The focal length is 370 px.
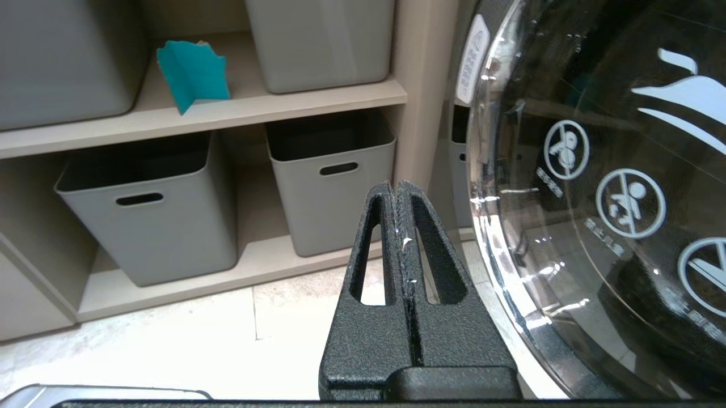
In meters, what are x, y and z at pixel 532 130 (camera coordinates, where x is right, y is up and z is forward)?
(0.170, 0.076, 0.366)

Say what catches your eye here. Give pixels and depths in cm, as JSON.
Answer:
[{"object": "washing machine door", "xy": [595, 170], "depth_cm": 30.1}]

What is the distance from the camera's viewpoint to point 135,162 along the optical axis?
2.861 ft

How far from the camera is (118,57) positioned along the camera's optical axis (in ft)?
1.922

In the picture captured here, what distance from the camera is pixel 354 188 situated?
2.529 ft

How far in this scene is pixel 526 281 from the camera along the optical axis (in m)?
0.408

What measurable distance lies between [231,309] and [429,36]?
27.07 inches

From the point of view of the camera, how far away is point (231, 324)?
80.2cm

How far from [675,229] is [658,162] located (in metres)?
0.047

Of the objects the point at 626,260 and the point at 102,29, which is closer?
the point at 626,260

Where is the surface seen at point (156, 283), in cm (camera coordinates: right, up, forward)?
(-46.2, -17.3, 82.6)

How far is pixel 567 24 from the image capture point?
12.09 inches

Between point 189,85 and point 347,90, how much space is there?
10.52 inches

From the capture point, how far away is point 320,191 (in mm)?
747

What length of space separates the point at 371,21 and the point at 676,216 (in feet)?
1.667

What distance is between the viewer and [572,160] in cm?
32.2

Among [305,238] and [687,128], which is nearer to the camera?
[687,128]

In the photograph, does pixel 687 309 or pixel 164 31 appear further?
pixel 164 31
